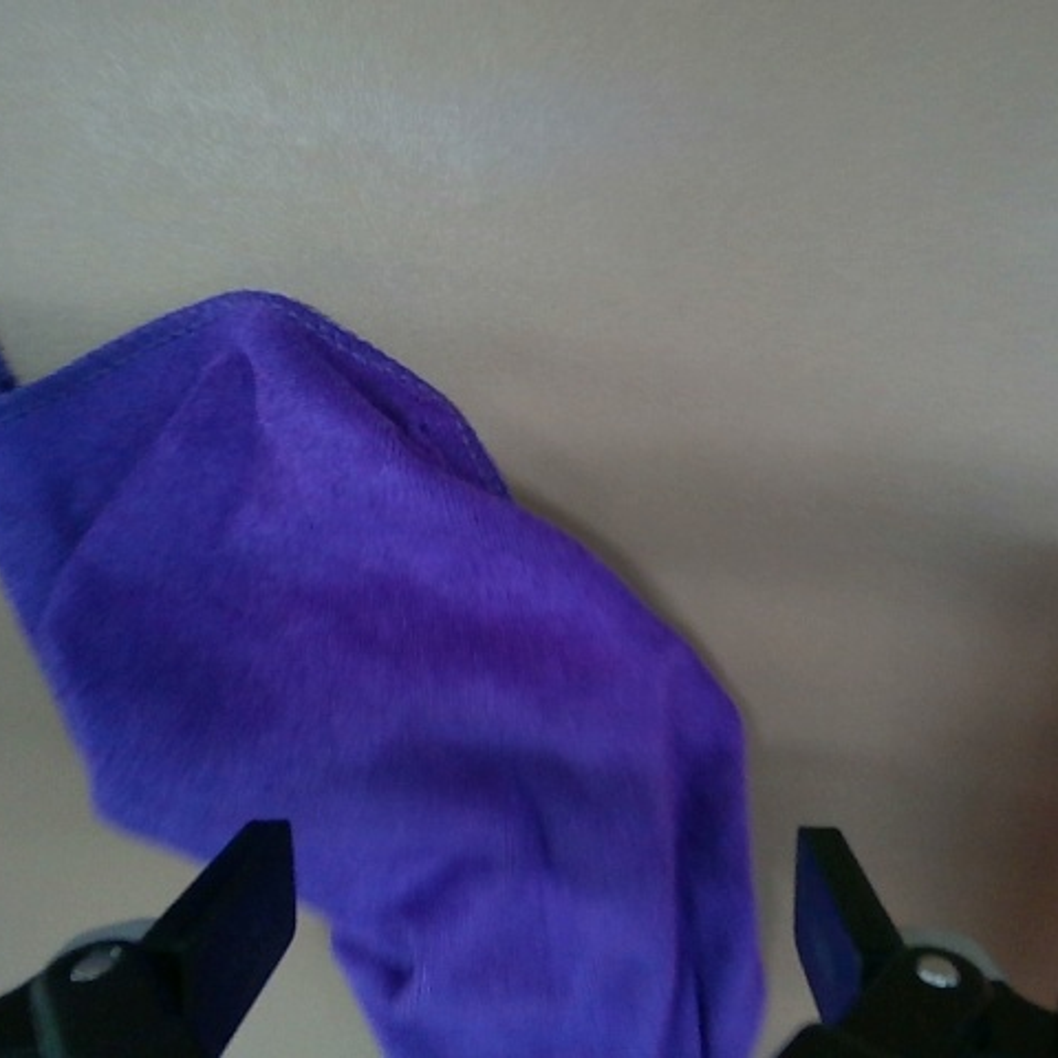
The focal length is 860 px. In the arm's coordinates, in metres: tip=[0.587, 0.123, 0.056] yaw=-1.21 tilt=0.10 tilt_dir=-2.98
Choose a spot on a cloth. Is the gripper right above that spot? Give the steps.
Cloth: at (292, 605)
Spot straight below the gripper: (566, 740)
Gap right in the picture ≈ -0.065 m
Gap up in the picture ≈ 0.033 m
Picture right, in the arm's axes = (cos(yaw), sin(yaw)) = (cos(-1.21), sin(-1.21)) = (0.353, -0.936)
Picture up, in the arm's axes = (-sin(yaw), cos(yaw)) = (0.936, 0.353)
Move = gap right · picture right + gap up · picture up = -0.065 · (0.353, -0.936) + 0.033 · (0.936, 0.353) = (0.008, 0.072) m
Target = tip + move = (0.587, 0.123) + (0.008, 0.072) = (0.595, 0.195) m
Distance to move = √(0.008² + 0.072²) = 0.072 m
Lined up (within 0.02 m)? 0.072 ≥ 0.02, so no
